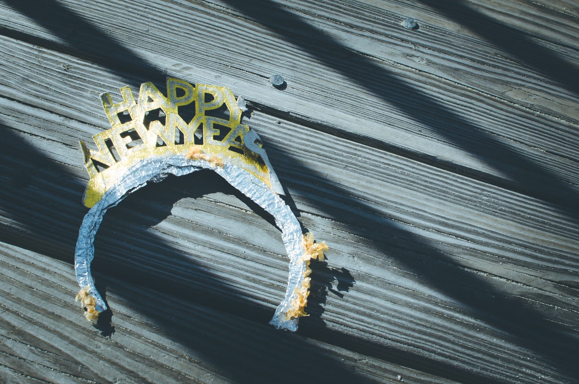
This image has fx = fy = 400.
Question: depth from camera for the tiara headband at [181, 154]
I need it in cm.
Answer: The camera is 25.2cm from the tiara headband at [181, 154].

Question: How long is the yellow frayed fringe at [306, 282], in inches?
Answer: Around 2.0in long.

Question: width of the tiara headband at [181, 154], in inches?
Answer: 6.5in

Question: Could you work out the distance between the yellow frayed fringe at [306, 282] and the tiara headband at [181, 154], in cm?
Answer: It comes to 11.1cm.

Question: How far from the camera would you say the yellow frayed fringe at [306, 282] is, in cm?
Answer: Depth: 24.4cm.

